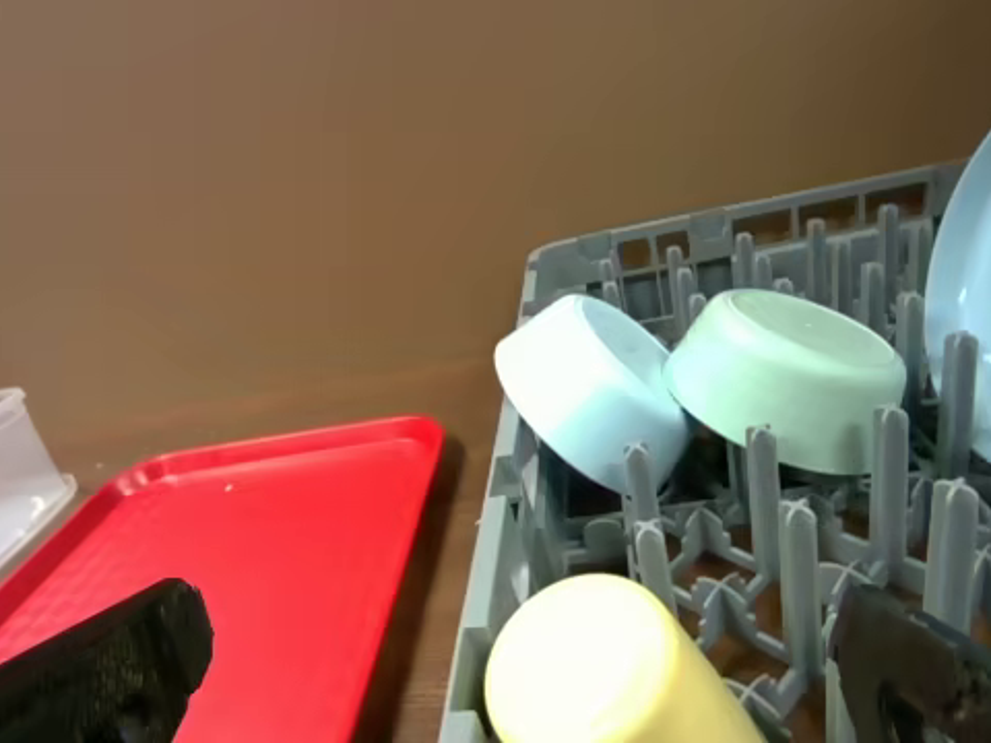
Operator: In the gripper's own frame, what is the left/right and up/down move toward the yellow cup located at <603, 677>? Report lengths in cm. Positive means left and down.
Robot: -2.2, 7.2
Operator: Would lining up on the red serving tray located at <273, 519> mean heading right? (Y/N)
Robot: N.
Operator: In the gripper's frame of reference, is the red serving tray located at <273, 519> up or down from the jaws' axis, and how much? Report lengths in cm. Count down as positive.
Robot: 22.0
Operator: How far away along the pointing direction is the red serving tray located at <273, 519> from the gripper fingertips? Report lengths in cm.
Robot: 31.3
